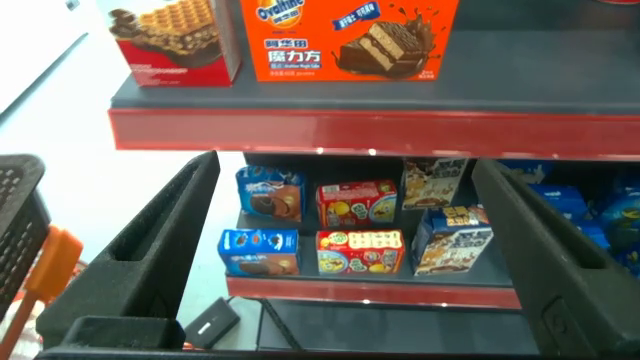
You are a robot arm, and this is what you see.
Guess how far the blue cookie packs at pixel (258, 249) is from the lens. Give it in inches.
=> approx. 21.8 inches
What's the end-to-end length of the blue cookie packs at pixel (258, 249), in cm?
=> approx. 13.2 centimeters
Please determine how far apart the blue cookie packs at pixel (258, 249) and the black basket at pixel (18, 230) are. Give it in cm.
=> approx. 30.9 centimeters
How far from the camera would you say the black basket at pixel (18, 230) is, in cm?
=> approx. 31.3 centimeters
